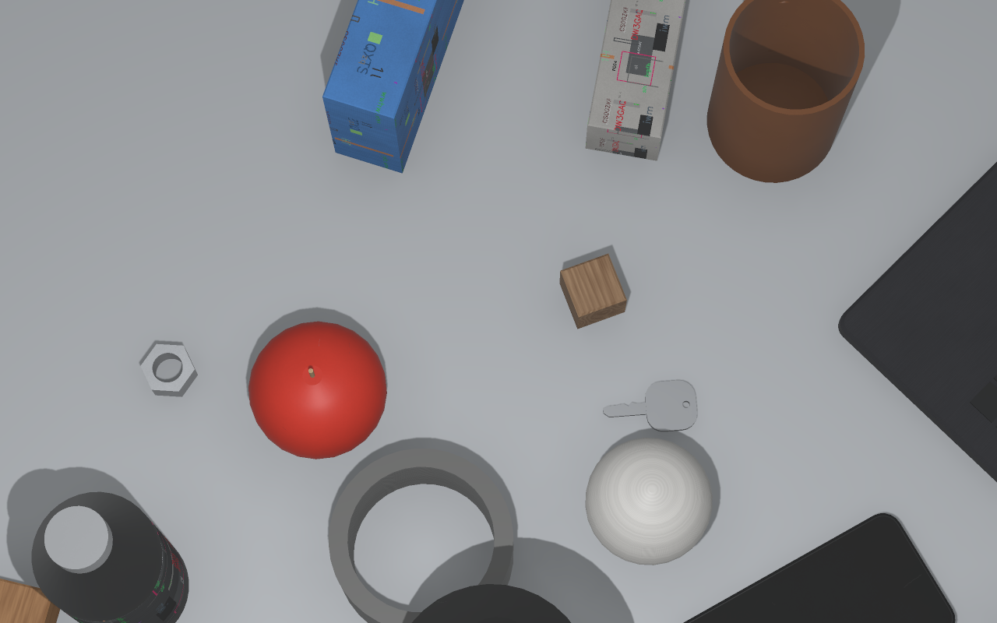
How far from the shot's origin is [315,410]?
121.2 cm

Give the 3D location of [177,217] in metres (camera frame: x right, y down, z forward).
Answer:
(-0.179, -0.052, 1.307)

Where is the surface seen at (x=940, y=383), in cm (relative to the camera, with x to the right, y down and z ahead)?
(23.9, 3.9, 126.7)

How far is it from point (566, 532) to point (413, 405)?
10.9cm

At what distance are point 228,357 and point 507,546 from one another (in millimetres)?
196

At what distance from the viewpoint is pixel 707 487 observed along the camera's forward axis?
3.994 ft

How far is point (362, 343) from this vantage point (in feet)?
4.054

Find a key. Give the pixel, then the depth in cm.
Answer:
(662, 406), 127.4 cm

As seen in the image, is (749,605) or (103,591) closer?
(103,591)

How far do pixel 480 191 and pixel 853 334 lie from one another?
0.725 feet

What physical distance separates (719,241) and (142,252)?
0.320 m

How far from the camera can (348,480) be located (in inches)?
49.91

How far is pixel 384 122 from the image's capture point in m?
1.236

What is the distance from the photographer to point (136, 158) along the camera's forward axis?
1.316 metres

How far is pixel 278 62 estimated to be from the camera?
1.330 metres

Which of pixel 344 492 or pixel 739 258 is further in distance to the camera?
pixel 739 258

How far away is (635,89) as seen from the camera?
1282 mm

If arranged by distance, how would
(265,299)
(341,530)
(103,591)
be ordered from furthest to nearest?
(265,299), (341,530), (103,591)
